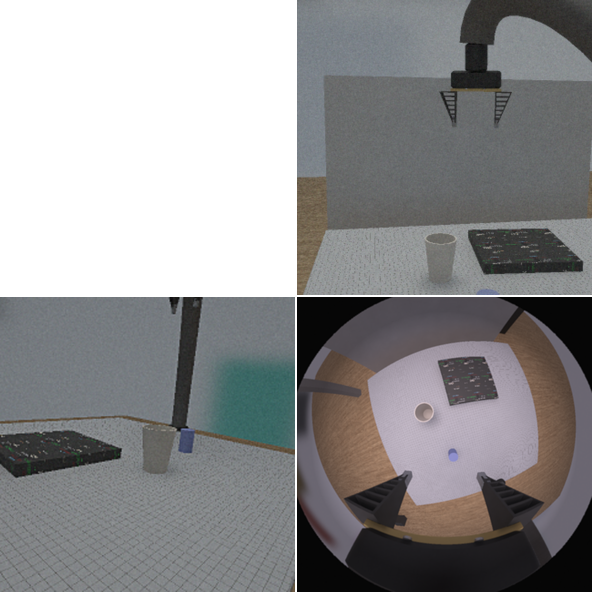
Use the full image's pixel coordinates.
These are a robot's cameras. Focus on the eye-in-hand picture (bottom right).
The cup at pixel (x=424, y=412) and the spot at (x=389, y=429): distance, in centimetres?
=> Looks like 20.4 cm.
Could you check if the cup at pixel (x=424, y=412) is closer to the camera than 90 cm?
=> Yes
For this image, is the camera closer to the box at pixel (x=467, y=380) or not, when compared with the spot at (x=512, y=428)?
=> Yes
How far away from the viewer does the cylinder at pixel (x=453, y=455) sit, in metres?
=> 0.406 m, roughly.
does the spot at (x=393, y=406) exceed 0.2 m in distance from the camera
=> Yes
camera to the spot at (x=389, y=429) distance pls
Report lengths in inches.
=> Approximately 17.6 in.
